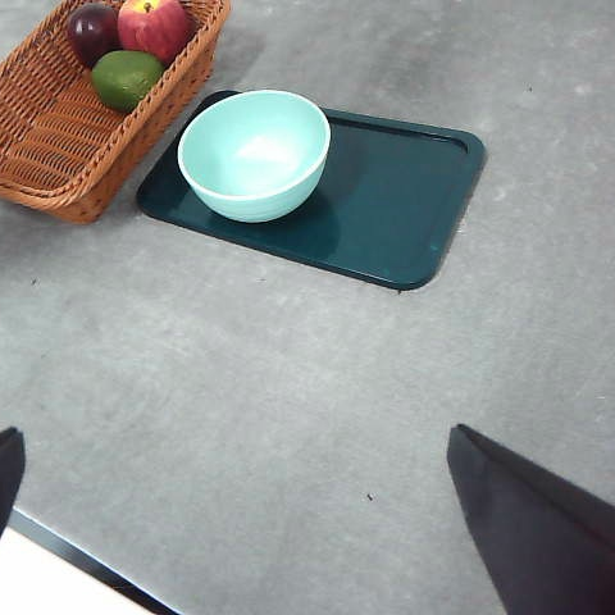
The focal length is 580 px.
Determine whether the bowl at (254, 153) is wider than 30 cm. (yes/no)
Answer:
No
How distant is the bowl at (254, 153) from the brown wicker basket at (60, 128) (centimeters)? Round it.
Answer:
22 cm
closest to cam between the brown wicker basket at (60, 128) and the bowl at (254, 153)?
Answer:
The bowl
